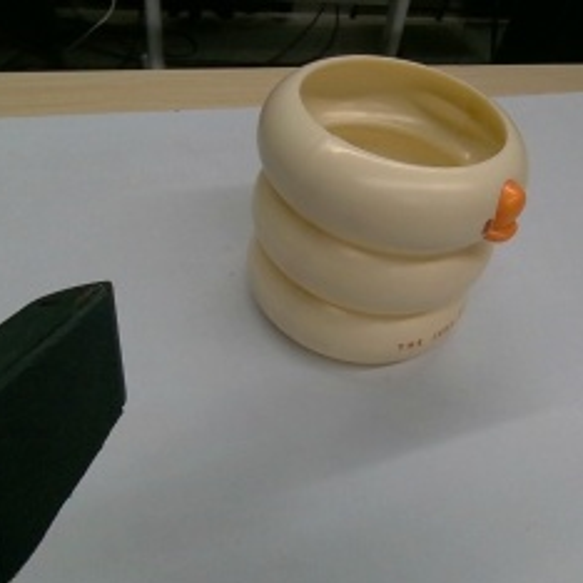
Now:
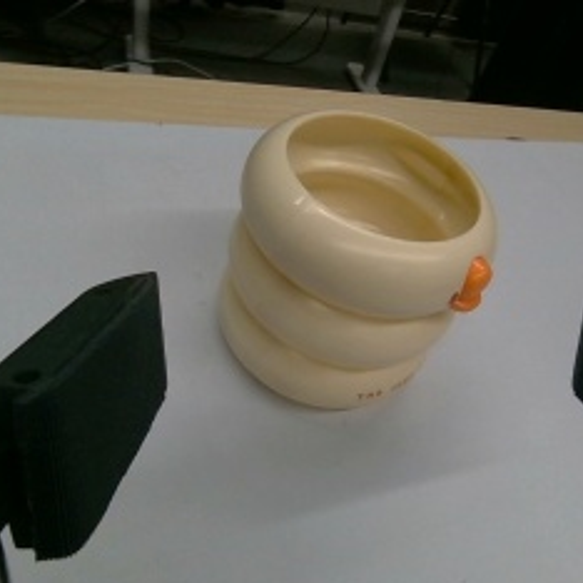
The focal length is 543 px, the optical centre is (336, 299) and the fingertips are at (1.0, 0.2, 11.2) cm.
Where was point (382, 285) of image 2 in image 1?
[410, 218]
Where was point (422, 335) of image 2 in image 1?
[459, 272]
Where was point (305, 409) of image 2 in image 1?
[344, 367]
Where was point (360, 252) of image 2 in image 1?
[383, 187]
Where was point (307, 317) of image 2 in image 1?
[338, 265]
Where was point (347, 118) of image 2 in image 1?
[359, 63]
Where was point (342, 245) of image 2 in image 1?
[365, 181]
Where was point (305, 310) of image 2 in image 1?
[335, 258]
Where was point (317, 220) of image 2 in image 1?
[336, 158]
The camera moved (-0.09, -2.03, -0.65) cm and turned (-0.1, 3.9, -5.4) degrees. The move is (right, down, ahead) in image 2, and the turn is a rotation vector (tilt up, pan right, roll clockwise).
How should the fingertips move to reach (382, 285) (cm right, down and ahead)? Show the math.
Match in image 1: (410, 218)
Lens distortion: small
Corrected for the turn = (410, 218) rotated by (0.1, -3.9, 5.4) degrees = (380, 223)
Shift in y = 223 - 285 = -62 px
Pixels from centre = 223 - 299 = -76 px
Depth = (focal length * move down - pixels from centre * move ahead) / shift = (543 * (-2.03) - (-76) * (-0.65)) / (-62) = (-1102.29 - 49.4) / (-62) = -1151.69 / (-62) = 18.6 cm
Right of the camera = (x - centre x) * depth / focal length = (382 - 336) * 18.6 / 543 = 1.6 cm
Down from the camera = (y - centre y) * depth / focal length = (285 - 299) * 18.6 / 543 = -0.5 cm
From the fingertips = (right, down, depth) - fingertips = (1.6, -0.5, 18.6) - (1.0, 0.2, 11.2) = (0.6, -0.7, 7.4) cm
Between the fingers? no
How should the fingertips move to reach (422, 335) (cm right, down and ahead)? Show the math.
Match in image 1: (459, 272)
Lens distortion: small
Corrected for the turn = (459, 272) rotated by (0.1, -3.9, 5.4) degrees = (423, 281)
Shift in y = 281 - 335 = -54 px
Pixels from centre = 281 - 299 = -18 px
Depth = (focal length * move down - pixels from centre * move ahead) / shift = (543 * (-2.03) - (-18) * (-0.65)) / (-54) = (-1102.29 - 11.7) / (-54) = -1113.99 / (-54) = 20.6 cm
Right of the camera = (x - centre x) * depth / focal length = (422 - 336) * 20.6 / 543 = 3.3 cm
Down from the camera = (y - centre y) * depth / focal length = (335 - 299) * 20.6 / 543 = 1.4 cm
From the fingertips = (right, down, depth) - fingertips = (3.3, 1.4, 20.6) - (1.0, 0.2, 11.2) = (2.3, 1.2, 9.4) cm
Between the fingers? no
